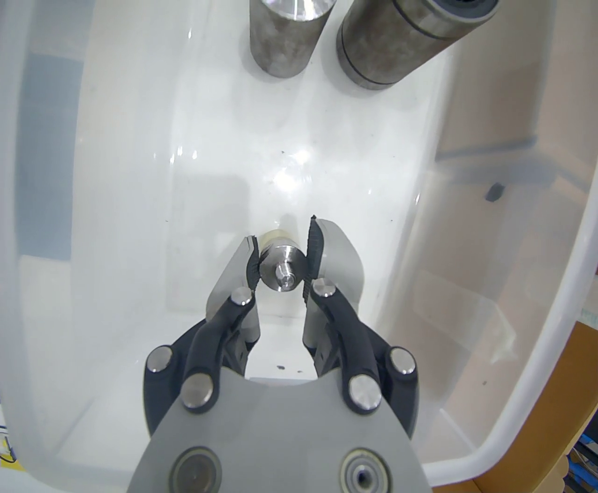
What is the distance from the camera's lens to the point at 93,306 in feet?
0.49

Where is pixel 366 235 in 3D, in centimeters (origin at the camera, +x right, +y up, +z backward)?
(5.5, 0.1, -16.7)

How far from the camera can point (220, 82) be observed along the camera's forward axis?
13.1cm

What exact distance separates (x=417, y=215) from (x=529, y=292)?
8.5 centimetres

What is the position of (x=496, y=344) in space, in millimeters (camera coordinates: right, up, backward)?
(99, -52, -100)

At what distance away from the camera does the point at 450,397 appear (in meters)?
0.12

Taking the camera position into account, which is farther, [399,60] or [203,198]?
[203,198]

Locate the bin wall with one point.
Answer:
[537, 373]

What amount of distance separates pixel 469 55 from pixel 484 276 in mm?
145

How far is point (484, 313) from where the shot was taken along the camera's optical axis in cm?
10.9

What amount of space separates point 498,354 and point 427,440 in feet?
0.20

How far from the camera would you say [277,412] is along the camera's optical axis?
5.4cm

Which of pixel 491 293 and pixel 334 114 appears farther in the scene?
pixel 334 114

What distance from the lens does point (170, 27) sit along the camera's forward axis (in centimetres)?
12.0

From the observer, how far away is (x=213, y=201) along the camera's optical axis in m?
0.15

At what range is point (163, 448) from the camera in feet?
0.15

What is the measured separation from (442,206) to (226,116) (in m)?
0.15

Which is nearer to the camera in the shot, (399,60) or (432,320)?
(399,60)
